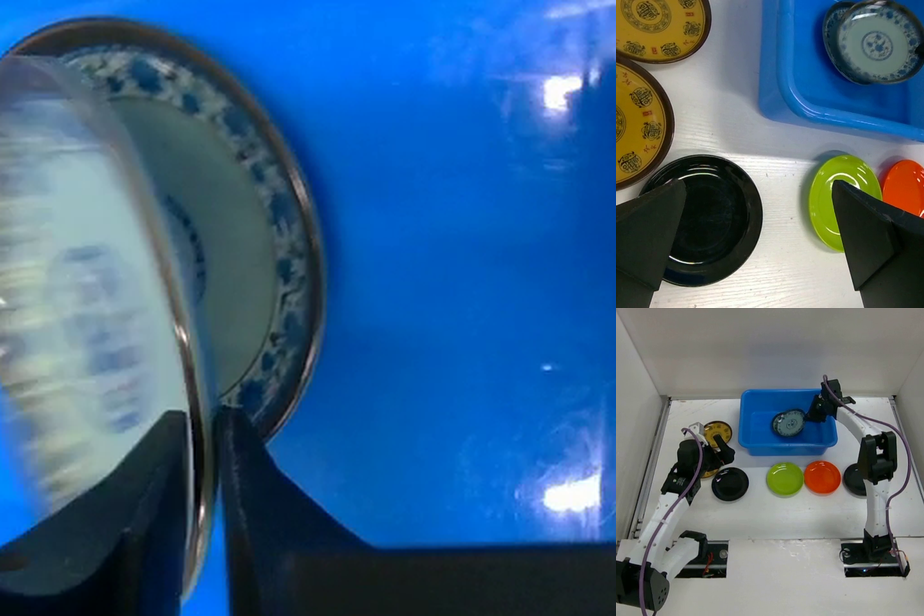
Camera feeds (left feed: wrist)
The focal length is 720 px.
side shift to align with the tilted blue-grey plate @ (73, 299): left: 40 millimetres
the tilted blue-grey plate @ (73, 299) ahead of fingertips along the approach axis: 59 millimetres
